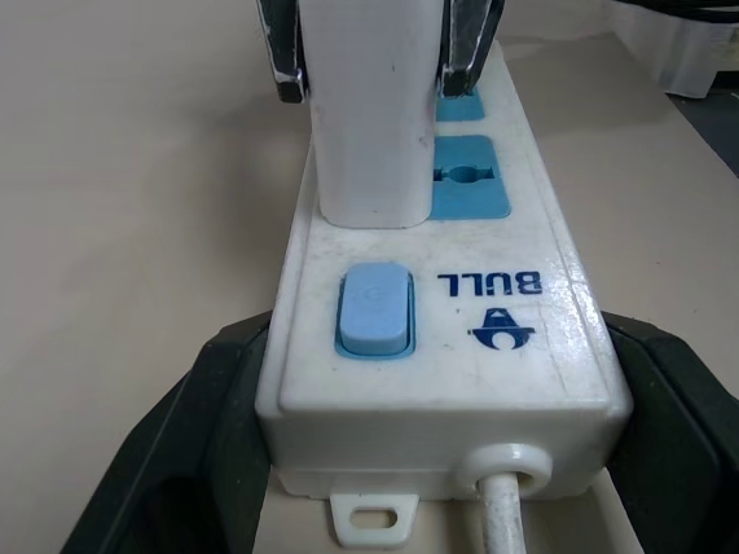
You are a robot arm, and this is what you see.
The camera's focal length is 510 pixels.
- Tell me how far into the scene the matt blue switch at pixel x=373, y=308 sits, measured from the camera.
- 8.3 cm
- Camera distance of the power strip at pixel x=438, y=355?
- 8.0 cm
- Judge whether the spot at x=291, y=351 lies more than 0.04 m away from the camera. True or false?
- true
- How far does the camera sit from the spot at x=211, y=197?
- 16.9 cm
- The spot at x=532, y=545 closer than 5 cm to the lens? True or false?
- false
